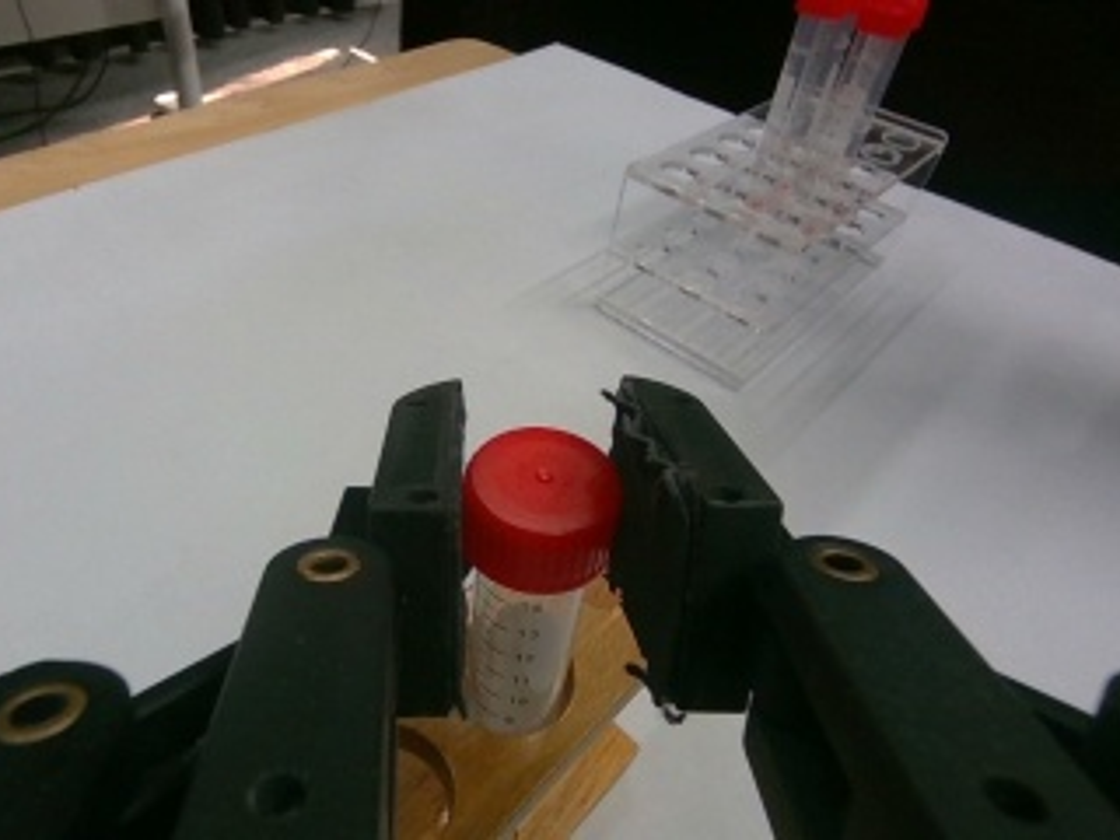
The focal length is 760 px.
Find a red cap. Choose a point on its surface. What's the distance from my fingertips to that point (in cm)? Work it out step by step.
Where the fingertips would meet: at (539, 466), depth ≈ 11.2 cm
Red cap: at (544, 495), depth ≈ 8.8 cm
Ahead = object depth − fingertip depth = 8.8 − 11.2 = -2.4 cm
Right of the fingertips ≈ -0.2 cm
Down from the fingertips ≈ 0.2 cm
Total distance = √(ahead² + right² + down²) = √((-2.4)² + (-0.2)² + 0.2²) = 2.4 cm
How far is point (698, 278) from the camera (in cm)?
38.3
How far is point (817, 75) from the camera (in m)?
0.343
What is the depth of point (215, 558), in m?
0.244
